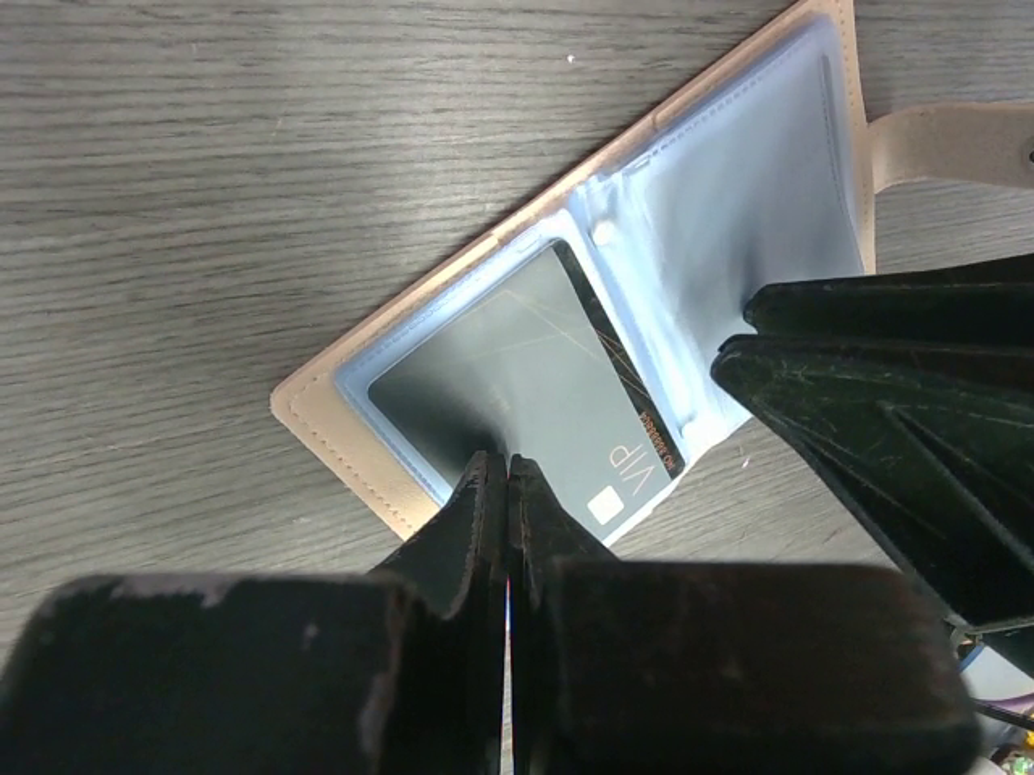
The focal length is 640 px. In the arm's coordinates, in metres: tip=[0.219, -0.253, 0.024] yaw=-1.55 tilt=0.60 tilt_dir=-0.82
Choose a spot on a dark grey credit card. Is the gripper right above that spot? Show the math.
Dark grey credit card: pixel (503, 357)
Going straight down, the gripper lands at: (493, 456)
Error right in the picture ~ 0.003 m
Error up in the picture ~ 0.025 m
Picture right, in the arm's axes = (cos(yaw), sin(yaw)) = (cos(-1.55), sin(-1.55)) = (0.021, -1.000)
Picture up, in the arm's axes = (-sin(yaw), cos(yaw)) = (1.000, 0.021)
Move = error right * picture right + error up * picture up = 0.003 * (0.021, -1.000) + 0.025 * (1.000, 0.021) = (0.025, -0.002) m
Goal = tip + move = (0.219, -0.253) + (0.025, -0.002) = (0.244, -0.255) m
Distance to move = sqrt(0.025**2 + (-0.002)**2) = 0.025 m
Lined up (within 0.02 m)? 0.025 >= 0.02, so no
